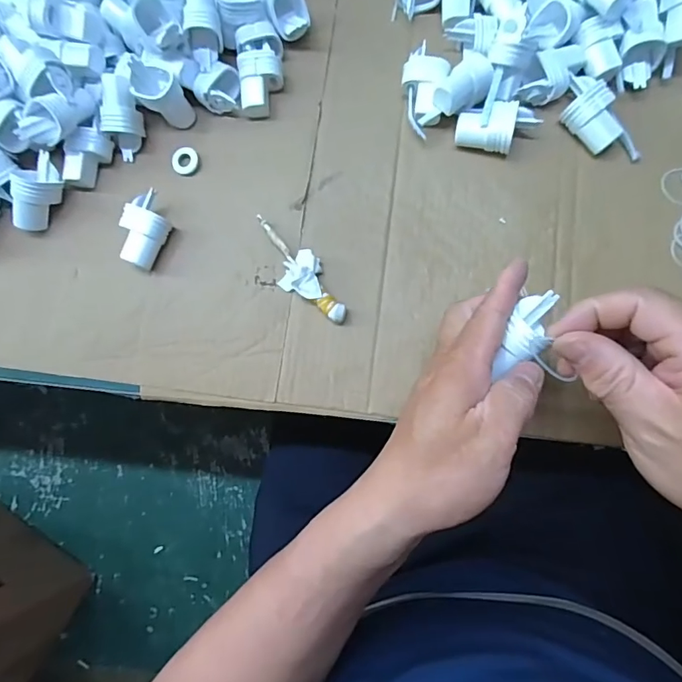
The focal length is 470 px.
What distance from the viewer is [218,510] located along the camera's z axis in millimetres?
1065

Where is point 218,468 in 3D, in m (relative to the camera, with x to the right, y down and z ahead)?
(-0.284, 0.295, 1.081)

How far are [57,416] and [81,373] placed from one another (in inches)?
34.57

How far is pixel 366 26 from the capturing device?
0.41 m

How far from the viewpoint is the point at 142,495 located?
3.508 feet

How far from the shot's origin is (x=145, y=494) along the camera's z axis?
107.1 centimetres

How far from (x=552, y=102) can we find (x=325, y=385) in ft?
0.95

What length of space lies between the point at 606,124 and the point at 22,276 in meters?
0.48

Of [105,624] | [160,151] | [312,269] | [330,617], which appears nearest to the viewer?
[330,617]

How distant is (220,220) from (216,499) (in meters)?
0.85

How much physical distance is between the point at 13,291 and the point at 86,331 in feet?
0.24

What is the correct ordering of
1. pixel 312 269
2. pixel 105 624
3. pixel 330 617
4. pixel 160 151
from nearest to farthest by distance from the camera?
pixel 330 617 → pixel 312 269 → pixel 160 151 → pixel 105 624

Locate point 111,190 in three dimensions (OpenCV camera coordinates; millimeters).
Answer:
(-200, -131, 408)

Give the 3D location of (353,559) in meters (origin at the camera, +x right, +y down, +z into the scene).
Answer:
(0.007, 0.117, 0.252)

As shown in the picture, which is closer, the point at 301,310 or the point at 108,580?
the point at 301,310

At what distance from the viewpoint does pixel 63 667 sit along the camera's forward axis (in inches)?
40.32

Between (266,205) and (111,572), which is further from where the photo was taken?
(111,572)

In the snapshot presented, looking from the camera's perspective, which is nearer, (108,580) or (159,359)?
(159,359)

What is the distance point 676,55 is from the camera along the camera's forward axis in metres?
0.37

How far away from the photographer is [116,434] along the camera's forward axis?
43.24 inches

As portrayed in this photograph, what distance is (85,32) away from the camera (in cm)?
36.6

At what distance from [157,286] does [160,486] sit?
32.63 inches

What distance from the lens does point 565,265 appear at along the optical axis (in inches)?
14.25
